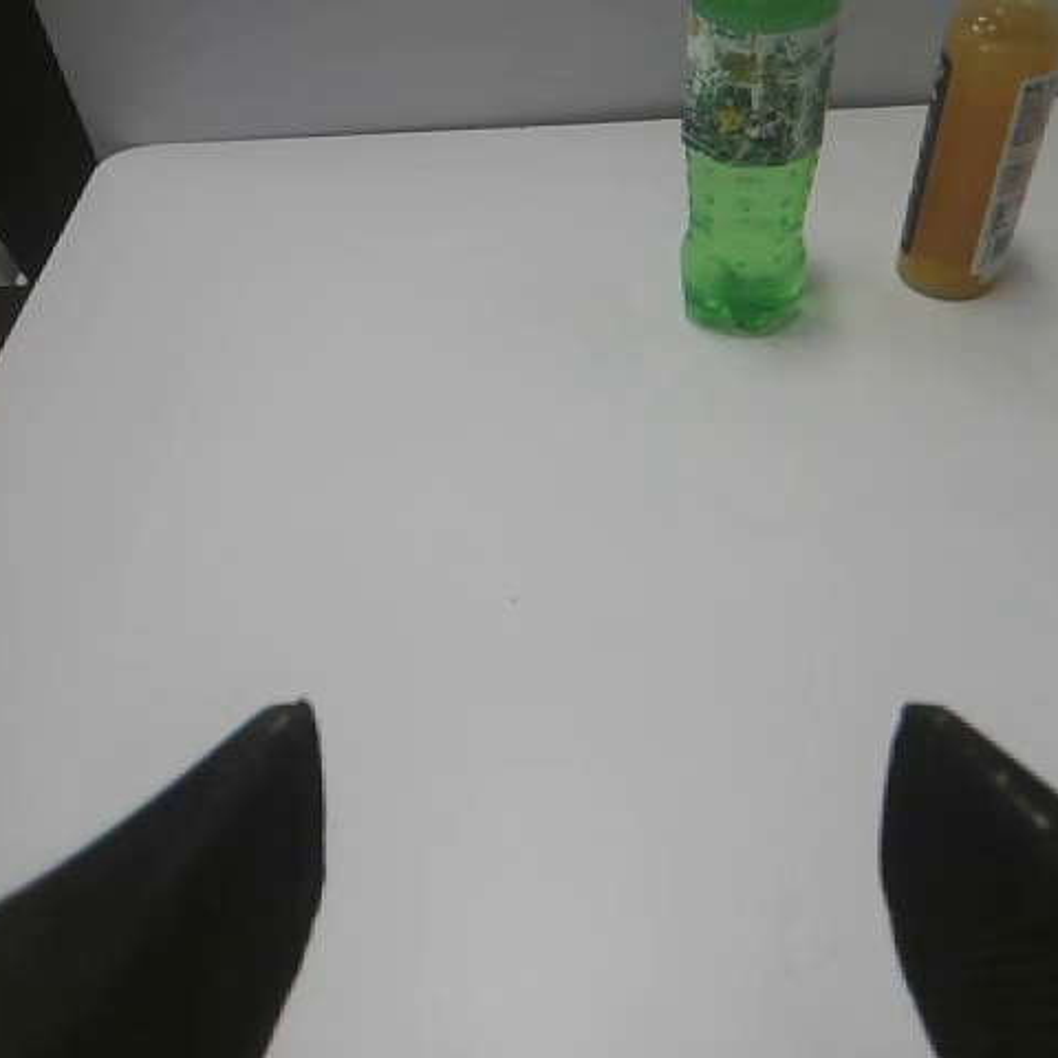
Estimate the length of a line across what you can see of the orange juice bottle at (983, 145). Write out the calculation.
True size ≈ 4.9 cm
Edge pixels: (926, 128), (1034, 161)
Size in pixels = √((1034 − 926)² + (161 − 128)²) = 113 px
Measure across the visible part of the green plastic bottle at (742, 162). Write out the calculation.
True size ≈ 5.7 cm
Edge pixels: (687, 157), (814, 170)
Size in pixels = √((814 − 687)² + (170 − 157)²) = 128 px
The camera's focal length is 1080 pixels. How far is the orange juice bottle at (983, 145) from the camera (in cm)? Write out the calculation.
Distance = focal length × true size ÷ size in pixels = 1080 × 4.9 ÷ 113 = 46.8 cm
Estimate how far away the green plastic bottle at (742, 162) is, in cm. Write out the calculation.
Distance = focal length × true size ÷ size in pixels = 1080 × 5.7 ÷ 128 = 48.1 cm
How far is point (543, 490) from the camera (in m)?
0.474
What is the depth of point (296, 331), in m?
0.562
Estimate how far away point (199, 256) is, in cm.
61.3
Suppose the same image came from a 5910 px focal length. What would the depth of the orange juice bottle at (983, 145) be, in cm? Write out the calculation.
Distance = focal length × true size ÷ size in pixels = 5910 × 4.9 ÷ 113 = 256.3 cm
